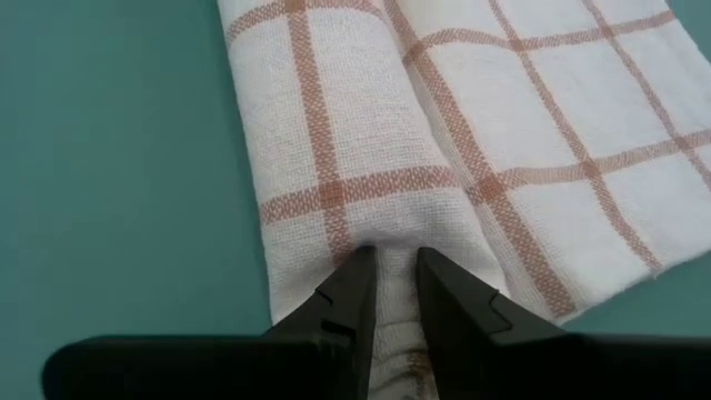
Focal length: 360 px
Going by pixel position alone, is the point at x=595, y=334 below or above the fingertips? Below.
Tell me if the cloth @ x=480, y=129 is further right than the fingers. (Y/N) Y.
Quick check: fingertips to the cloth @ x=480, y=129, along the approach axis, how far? About 4.0 centimeters.
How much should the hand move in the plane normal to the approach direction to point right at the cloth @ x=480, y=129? Right by 3.5 centimeters; up by 3.4 centimeters.
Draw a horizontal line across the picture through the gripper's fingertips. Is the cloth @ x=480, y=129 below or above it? Above.
